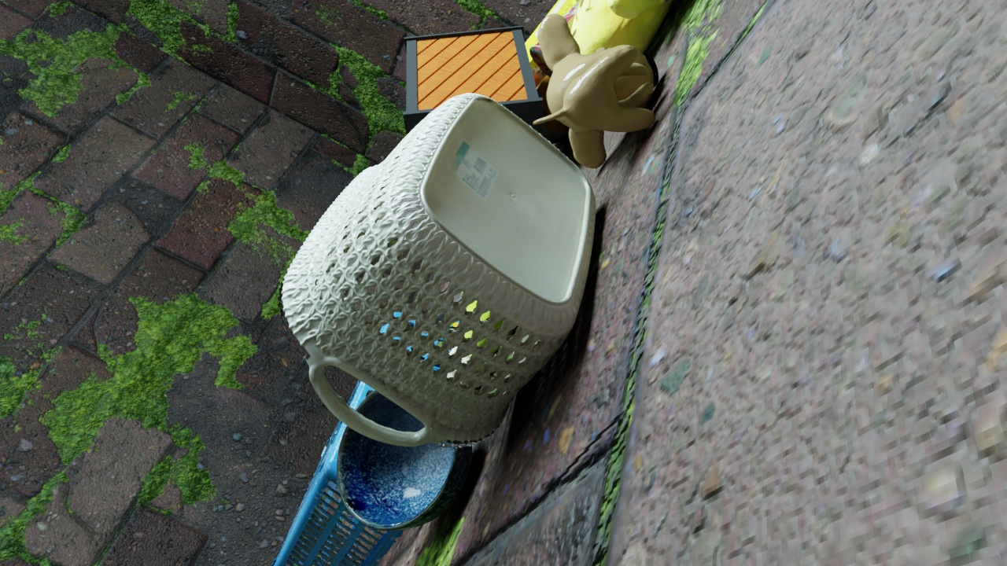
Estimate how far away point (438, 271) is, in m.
0.441
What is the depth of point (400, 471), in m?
0.530
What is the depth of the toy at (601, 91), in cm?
56.8
